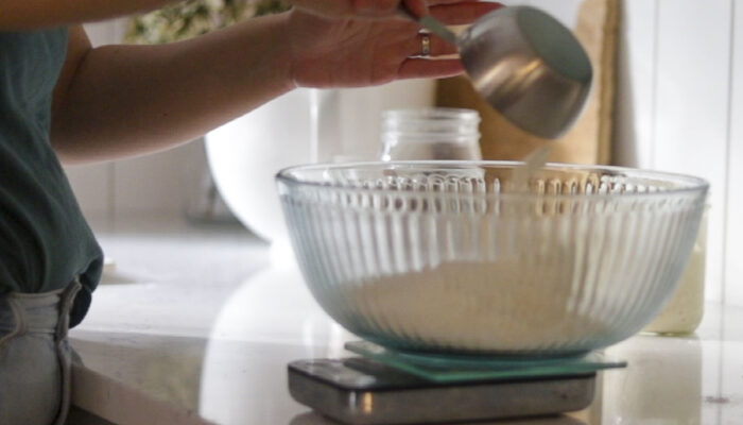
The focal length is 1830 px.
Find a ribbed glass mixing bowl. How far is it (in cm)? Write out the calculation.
Location: (490, 251)
Opposite edges: (293, 244), (688, 254)
Apparent size = sqrt((688 - 293)**2 + (254 - 244)**2) = 395 px
Physical size ~ 22.4 cm
Distance = focal length * physical size / apparent size = 1830 * 22.4 / 395 = 103.8 cm
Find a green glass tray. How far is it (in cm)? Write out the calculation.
Location: (483, 364)
Opposite edges: (345, 345), (623, 367)
Apparent size = sqrt((623 - 345)**2 + (367 - 345)**2) = 279 px
Physical size ~ 16.1 cm
Distance = focal length * physical size / apparent size = 1830 * 16.1 / 279 = 105.6 cm
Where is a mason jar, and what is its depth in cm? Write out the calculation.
Location: (430, 134)
Opposite edges: (381, 135), (479, 134)
Apparent size = sqrt((479 - 381)**2 + (135 - 134)**2) = 98 px
Physical size ~ 9.1 cm
Distance = focal length * physical size / apparent size = 1830 * 9.1 / 98 = 169.9 cm
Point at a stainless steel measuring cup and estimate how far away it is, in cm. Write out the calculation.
Location: (523, 66)
Opposite edges: (409, 13), (583, 108)
Apparent size = sqrt((583 - 409)**2 + (108 - 13)**2) = 198 px
Physical size ~ 11.4 cm
Distance = focal length * physical size / apparent size = 1830 * 11.4 / 198 = 105.4 cm
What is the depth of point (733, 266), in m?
1.609
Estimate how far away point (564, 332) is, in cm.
104.1
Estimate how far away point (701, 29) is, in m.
1.655
